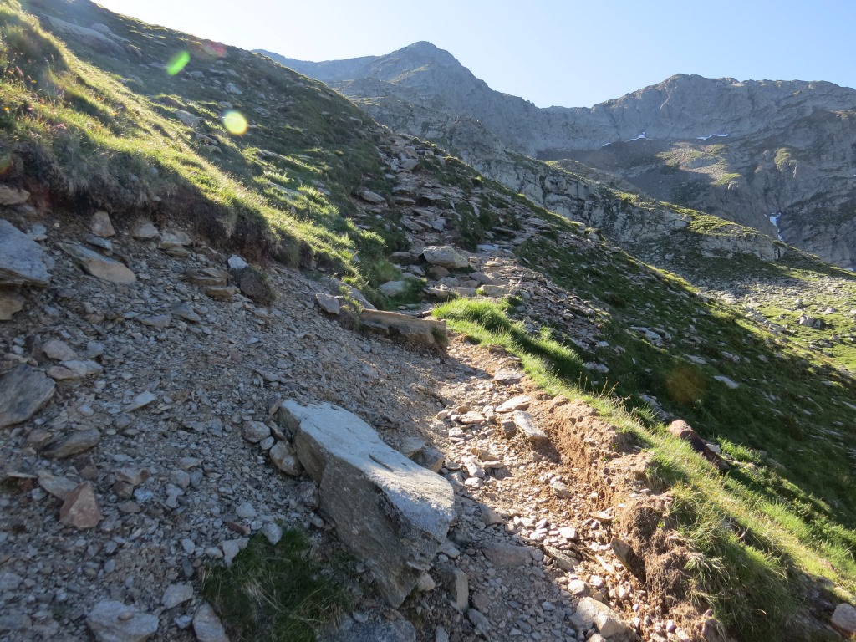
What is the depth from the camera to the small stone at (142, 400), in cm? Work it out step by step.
Edge pixels: (123, 410), (154, 394)
Real span parallel to the image plane ≈ 38.1 cm
Apparent span = √((154 - 123)² + (410 - 394)²) = 35 px
Focal length ≈ 440 px
Distance from the camera = focal length · real span / apparent span = 440 · 38.1 / 35 = 479.0 cm
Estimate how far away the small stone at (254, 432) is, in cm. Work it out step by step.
Edge pixels: (241, 432), (270, 432)
Real span parallel to the image plane ≈ 34.6 cm
Apparent span = 270 - 241 = 29 px
Distance from the camera = focal length · real span / apparent span = 440 · 34.6 / 29 = 525.0 cm
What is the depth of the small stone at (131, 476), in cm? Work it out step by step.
Edge pixels: (114, 472), (149, 476)
Real span parallel to the image plane ≈ 32.4 cm
Apparent span = √((149 - 114)² + (476 - 472)²) = 35 px
Distance from the camera = focal length · real span / apparent span = 440 · 32.4 / 35 = 407.3 cm
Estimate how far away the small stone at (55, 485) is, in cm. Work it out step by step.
Edge pixels: (38, 472), (75, 488)
Real span parallel to the image plane ≈ 33.9 cm
Apparent span = √((75 - 38)² + (488 - 472)²) = 40 px
Distance from the camera = focal length · real span / apparent span = 440 · 33.9 / 40 = 372.9 cm
